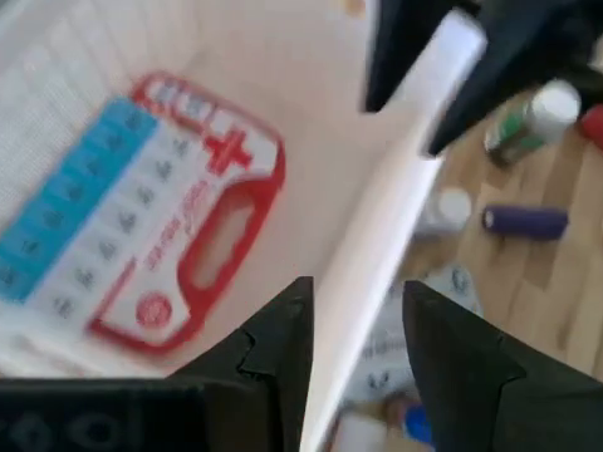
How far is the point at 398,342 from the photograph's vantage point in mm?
422

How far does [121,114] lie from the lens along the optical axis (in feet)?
1.23

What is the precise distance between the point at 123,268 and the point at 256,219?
13.0 cm

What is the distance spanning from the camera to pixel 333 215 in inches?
19.32

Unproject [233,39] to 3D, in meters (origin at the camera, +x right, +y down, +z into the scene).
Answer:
(-0.078, -0.215, 0.475)

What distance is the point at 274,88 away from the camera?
0.52m

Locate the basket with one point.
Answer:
(376, 251)

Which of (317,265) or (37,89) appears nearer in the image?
(37,89)

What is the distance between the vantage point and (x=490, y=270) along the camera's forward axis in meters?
0.51

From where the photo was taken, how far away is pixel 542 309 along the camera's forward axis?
19.85 inches

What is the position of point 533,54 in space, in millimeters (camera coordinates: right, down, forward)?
(90, -67, 152)

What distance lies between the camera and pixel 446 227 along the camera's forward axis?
1.471 feet

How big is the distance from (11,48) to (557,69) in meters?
0.33

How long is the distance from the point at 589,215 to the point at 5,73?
675 mm

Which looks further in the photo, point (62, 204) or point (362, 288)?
point (62, 204)

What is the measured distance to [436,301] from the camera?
3.44 inches

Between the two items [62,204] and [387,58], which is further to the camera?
[62,204]

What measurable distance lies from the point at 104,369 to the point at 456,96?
0.917ft
